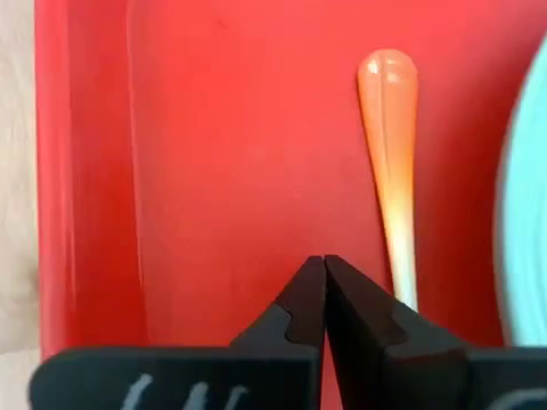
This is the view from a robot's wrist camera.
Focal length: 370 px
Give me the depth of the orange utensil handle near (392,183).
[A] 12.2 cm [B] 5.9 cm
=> A
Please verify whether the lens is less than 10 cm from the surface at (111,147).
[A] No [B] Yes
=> A
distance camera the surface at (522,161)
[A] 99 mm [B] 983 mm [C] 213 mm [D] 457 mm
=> A
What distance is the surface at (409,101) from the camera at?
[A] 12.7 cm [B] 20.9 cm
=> A
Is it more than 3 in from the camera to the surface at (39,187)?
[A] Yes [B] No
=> A
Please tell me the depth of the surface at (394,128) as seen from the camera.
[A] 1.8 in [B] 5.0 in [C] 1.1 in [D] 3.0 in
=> B
